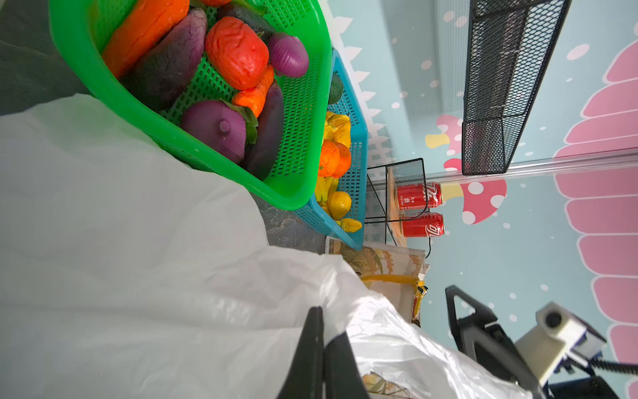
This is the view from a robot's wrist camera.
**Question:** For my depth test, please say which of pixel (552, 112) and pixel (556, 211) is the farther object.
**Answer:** pixel (556, 211)

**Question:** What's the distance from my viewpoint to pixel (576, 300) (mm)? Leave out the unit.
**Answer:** 601

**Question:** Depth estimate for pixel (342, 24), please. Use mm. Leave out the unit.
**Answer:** 441

